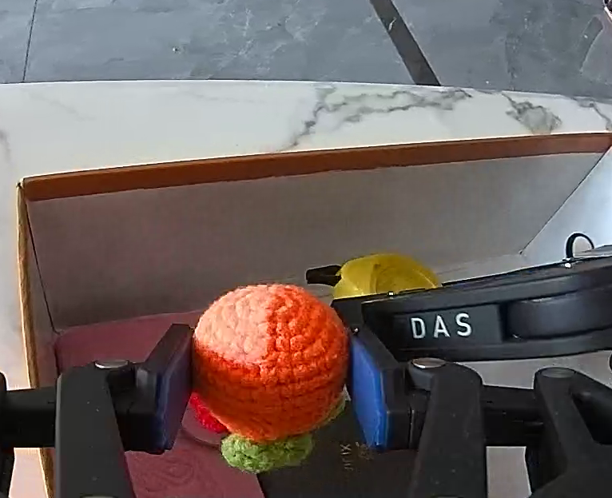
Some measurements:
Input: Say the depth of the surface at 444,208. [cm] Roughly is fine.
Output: 25 cm.
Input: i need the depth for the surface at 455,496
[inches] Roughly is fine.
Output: 3 in.
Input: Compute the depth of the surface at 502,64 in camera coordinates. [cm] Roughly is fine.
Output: 114 cm.
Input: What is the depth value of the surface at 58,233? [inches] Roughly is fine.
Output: 7 in.
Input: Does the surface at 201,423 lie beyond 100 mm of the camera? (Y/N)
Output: Y.
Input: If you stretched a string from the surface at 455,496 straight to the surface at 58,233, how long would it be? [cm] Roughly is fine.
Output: 16 cm.
